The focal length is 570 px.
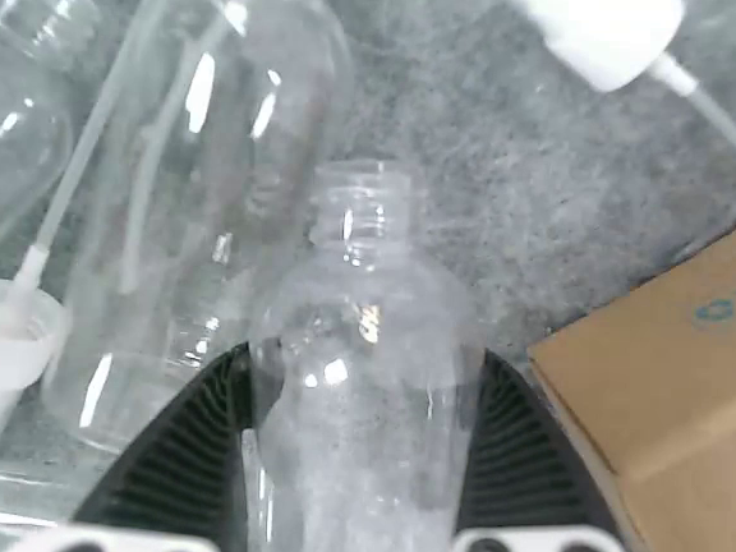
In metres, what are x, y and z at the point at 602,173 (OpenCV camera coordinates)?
(0.061, -0.027, 0.148)

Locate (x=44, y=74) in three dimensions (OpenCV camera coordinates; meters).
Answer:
(-0.074, -0.046, 0.132)

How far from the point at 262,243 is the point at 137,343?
1.64 inches

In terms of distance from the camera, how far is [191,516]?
0.088m

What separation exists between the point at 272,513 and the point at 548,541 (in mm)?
60

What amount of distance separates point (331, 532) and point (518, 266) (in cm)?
8.1

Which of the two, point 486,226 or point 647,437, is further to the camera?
point 486,226

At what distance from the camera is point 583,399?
0.128 m

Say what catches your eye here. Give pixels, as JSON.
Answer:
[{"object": "capless clear bottle", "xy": [360, 279]}]

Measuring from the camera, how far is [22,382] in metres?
0.148

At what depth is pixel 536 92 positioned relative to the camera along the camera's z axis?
142 millimetres

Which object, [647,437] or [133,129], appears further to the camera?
[133,129]

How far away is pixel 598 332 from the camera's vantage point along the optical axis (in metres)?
0.145

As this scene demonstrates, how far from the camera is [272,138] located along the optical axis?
138mm

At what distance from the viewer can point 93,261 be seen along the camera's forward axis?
0.471ft

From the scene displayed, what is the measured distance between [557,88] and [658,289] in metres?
0.057

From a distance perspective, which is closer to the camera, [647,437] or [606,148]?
[647,437]

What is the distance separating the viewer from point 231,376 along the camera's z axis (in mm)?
119
